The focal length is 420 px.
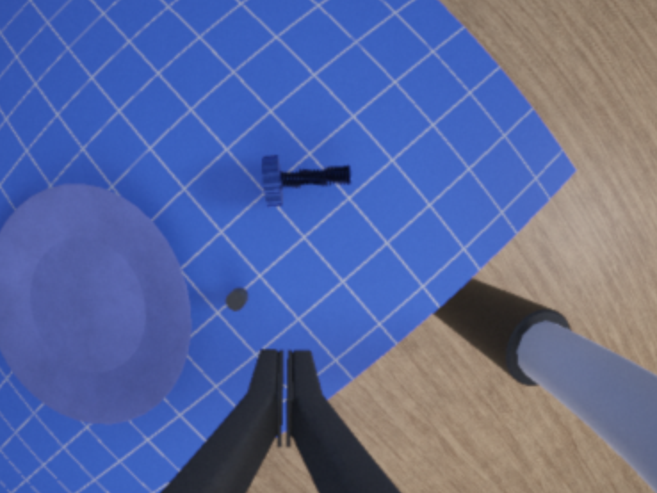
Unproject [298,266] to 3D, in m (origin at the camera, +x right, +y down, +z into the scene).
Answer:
(-0.030, 0.019, 0.409)

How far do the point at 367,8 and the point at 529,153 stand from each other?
0.769 ft

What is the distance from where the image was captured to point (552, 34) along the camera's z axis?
1005 millimetres

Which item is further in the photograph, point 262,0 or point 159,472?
point 159,472

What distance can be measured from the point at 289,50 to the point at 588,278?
108.4 cm

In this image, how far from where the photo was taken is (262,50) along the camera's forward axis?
392 mm

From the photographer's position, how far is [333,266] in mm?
411

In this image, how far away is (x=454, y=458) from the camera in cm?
107.6

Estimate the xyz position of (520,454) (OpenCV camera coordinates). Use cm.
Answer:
(61.1, 63.8, 109.0)

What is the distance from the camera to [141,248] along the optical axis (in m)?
0.39

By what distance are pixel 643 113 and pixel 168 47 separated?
1.38m

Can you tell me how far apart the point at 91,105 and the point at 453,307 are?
545 millimetres

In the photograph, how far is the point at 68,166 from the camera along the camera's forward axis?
0.39 metres

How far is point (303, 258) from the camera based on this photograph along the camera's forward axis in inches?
16.11

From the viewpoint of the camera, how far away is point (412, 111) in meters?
0.40
